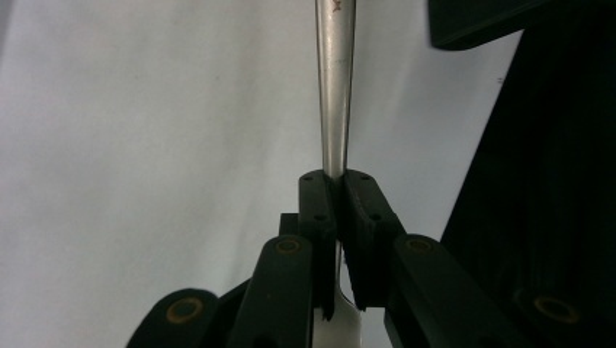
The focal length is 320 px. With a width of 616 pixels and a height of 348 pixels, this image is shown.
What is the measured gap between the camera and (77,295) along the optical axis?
0.161m

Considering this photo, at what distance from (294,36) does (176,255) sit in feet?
0.419

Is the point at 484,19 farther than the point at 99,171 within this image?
No

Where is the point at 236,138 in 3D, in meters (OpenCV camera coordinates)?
(-0.036, -0.018, 0.160)

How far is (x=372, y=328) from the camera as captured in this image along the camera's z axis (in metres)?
0.184

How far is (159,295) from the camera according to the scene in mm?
166

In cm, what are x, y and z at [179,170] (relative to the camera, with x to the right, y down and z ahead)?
(-6.5, -0.2, 15.9)

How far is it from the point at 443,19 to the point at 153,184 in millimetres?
146

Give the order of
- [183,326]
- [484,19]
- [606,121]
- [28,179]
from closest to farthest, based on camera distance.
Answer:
[183,326], [484,19], [28,179], [606,121]

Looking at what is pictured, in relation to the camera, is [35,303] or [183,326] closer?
[183,326]

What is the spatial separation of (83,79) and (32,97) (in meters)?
0.025

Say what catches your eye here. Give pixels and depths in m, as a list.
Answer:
- handle (334, 87): 0.085 m

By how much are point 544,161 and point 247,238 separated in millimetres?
207

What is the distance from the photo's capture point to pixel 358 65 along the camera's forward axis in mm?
162

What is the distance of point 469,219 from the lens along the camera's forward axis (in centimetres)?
23.2

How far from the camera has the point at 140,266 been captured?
0.535 ft

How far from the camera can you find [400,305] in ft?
0.224

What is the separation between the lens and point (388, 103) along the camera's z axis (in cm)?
16.6
